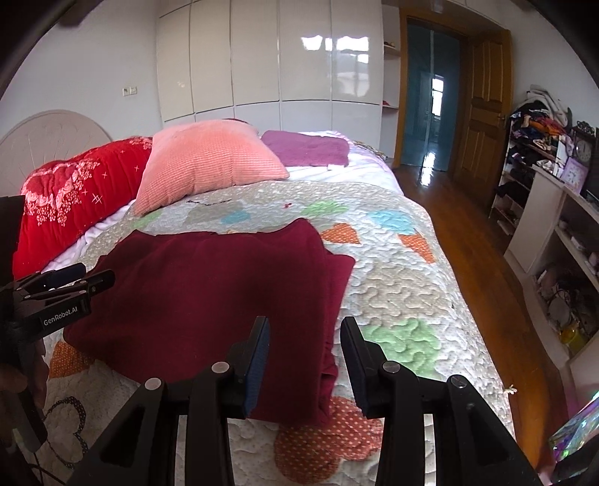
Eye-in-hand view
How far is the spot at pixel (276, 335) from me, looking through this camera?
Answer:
around 21.2 cm
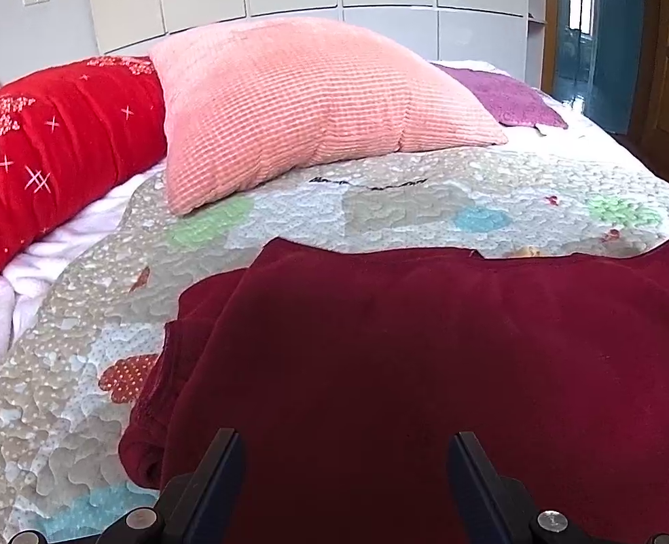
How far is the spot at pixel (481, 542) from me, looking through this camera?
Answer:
around 7.5 cm
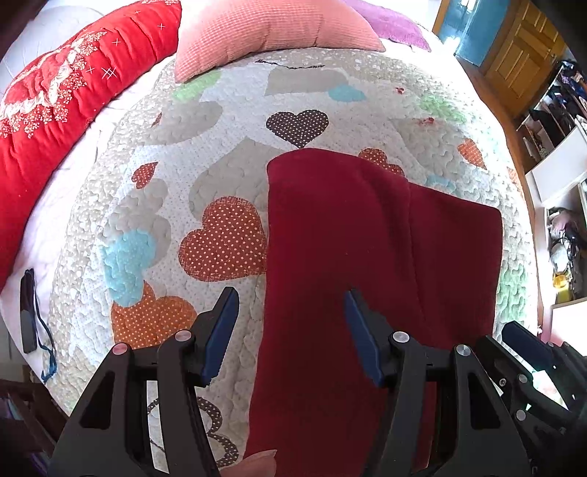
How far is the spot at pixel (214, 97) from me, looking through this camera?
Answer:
around 28.0 cm
